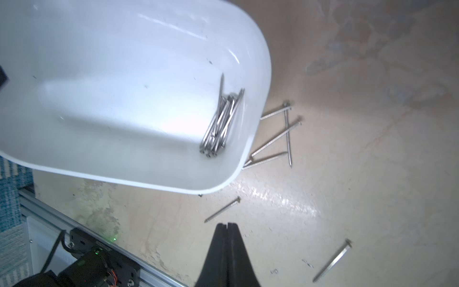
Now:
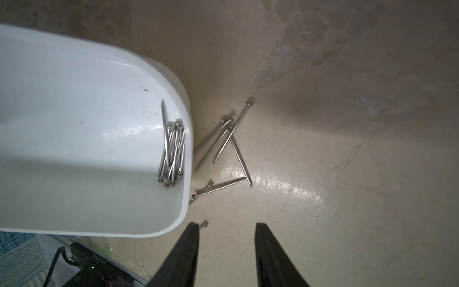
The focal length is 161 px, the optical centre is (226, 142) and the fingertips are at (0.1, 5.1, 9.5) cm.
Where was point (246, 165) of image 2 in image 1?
[290, 142]
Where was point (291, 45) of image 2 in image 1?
[341, 43]
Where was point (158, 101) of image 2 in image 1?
[218, 74]
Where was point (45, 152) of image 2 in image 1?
[101, 113]
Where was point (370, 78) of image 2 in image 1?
[402, 72]
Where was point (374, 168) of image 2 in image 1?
[401, 144]
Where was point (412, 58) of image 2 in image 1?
[434, 58]
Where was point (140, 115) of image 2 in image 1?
[199, 86]
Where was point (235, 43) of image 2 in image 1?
[295, 37]
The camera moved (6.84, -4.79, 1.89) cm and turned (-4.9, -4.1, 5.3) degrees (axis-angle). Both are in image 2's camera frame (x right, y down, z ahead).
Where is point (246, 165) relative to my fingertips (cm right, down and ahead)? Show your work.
In image 1: (290, 142)
Lens distortion: small
Without the rotation = (290, 142) rotated by (4.9, 4.1, -5.3) degrees = (303, 121)
Parallax in x = 303 - 246 = 57 px
Pixels from centre = 303 - 226 = 77 px
Depth = (focal length * move right - pixels from centre * move ahead) / parallax = (161 * 6.84 - 77 * 1.89) / 57 = (1101.24 - 145.53) / 57 = 955.71 / 57 = 16.8 cm
Right of the camera = (x - centre x) * depth / focal length = (246 - 226) * 16.8 / 161 = 2.1 cm
Down from the camera = (y - centre y) * depth / focal length = (165 - 142) * 16.8 / 161 = 2.4 cm
Offset = (right, down, depth) - fingertips = (2.1, 2.4, 16.8) - (0.1, 5.1, 9.5) = (2.0, -2.7, 7.3) cm
Between the fingers? no
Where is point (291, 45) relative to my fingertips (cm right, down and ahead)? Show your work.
In image 1: (341, 43)
Lens distortion: small
Without the rotation = (341, 43) rotated by (4.9, 4.1, -5.3) degrees = (356, 4)
Parallax in x = 356 - 291 = 65 px
Pixels from centre = 356 - 226 = 130 px
Depth = (focal length * move right - pixels from centre * move ahead) / parallax = (161 * 6.84 - 130 * 1.89) / 65 = (1101.24 - 245.7) / 65 = 855.54 / 65 = 13.2 cm
Right of the camera ~ 5.3 cm
Down from the camera ~ -7.4 cm
Offset = (right, down, depth) - fingertips = (5.3, -7.4, 13.2) - (0.1, 5.1, 9.5) = (5.2, -12.5, 3.7) cm
Between the fingers? no
